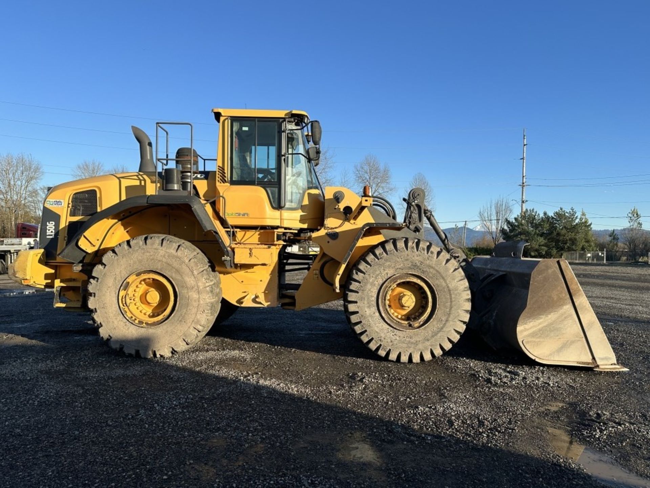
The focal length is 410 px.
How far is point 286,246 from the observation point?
5.71 metres

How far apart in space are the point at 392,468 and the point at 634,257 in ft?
157

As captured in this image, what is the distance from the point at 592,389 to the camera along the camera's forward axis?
396 cm

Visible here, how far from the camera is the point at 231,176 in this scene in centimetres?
545

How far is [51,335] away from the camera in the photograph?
6238 mm

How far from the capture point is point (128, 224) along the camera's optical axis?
5.61 meters

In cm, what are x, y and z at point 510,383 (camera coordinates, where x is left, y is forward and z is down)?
(-187, 416, 141)

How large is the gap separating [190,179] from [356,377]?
326cm

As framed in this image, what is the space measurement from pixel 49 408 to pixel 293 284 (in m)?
3.22

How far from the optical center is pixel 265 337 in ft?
20.4

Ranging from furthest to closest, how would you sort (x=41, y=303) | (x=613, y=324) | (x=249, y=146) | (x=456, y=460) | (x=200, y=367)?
(x=41, y=303)
(x=613, y=324)
(x=249, y=146)
(x=200, y=367)
(x=456, y=460)

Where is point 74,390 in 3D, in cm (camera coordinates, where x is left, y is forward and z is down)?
(238, 391, 139)

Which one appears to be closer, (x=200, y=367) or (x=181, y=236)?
(x=200, y=367)

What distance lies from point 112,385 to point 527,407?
3.88 meters

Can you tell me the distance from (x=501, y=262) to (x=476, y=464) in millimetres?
3663

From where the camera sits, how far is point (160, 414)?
338 cm

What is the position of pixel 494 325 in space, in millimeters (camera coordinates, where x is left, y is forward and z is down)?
(-2099, 5098, 1013)

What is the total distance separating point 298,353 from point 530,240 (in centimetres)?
3545

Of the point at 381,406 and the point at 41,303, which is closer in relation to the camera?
the point at 381,406

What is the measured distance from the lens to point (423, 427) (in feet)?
10.5

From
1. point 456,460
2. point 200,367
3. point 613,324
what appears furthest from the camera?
point 613,324

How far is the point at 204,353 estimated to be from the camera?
520 centimetres

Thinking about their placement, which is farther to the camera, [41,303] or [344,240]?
[41,303]
